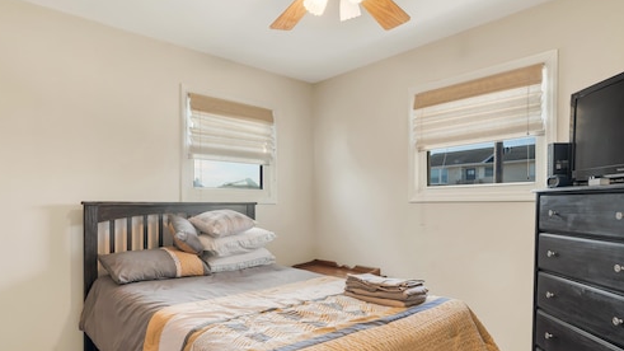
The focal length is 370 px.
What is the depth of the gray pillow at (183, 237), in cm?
272.5
